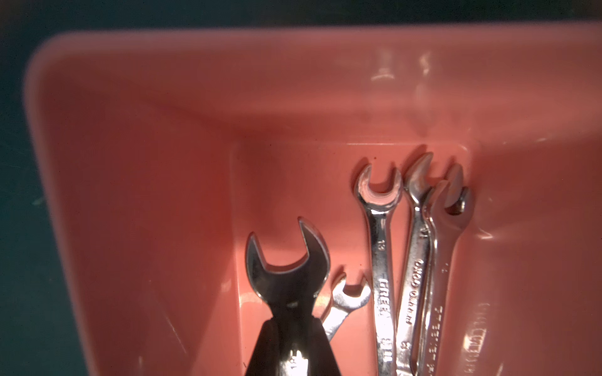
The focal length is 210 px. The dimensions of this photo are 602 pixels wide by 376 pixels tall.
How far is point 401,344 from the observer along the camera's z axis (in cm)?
13.4

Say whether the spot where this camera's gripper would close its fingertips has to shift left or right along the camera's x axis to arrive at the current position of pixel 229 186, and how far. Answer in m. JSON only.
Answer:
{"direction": "left", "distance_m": 0.039}

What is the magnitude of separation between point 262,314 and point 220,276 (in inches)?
1.72

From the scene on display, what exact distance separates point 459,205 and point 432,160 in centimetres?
2.7

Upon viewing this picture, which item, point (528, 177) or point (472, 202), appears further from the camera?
point (472, 202)

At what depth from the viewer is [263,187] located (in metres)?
0.122

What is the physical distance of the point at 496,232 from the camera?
0.335 ft

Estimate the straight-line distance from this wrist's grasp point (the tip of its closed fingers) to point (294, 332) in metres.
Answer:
0.013

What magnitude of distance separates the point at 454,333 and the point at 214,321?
13.9cm

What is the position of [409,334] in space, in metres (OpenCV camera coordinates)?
(0.070, 0.081, 0.132)

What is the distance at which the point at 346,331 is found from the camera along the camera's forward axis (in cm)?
13.9

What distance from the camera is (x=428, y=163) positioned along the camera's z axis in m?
0.111

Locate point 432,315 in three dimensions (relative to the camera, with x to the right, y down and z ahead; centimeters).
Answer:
(8.1, 6.7, 12.7)

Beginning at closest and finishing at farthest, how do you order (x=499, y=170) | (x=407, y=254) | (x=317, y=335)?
(x=317, y=335) → (x=499, y=170) → (x=407, y=254)

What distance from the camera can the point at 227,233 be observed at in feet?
0.400

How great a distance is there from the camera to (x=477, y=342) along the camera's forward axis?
0.112 m

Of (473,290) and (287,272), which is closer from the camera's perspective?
(287,272)

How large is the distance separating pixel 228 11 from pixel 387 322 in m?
0.187

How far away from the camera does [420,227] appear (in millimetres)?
119

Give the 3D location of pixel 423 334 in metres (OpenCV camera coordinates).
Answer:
(0.078, 0.081, 0.131)

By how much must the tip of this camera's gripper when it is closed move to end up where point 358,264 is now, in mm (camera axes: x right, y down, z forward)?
(36, -11, 33)

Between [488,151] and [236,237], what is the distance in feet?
0.464

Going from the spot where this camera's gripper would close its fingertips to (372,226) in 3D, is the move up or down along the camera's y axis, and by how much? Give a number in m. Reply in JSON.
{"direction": "up", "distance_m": 0.034}

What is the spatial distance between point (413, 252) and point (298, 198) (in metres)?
0.072

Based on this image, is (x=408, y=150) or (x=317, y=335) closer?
(x=317, y=335)

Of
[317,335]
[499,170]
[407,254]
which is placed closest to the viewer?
[317,335]

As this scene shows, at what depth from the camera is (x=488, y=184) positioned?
0.104 metres
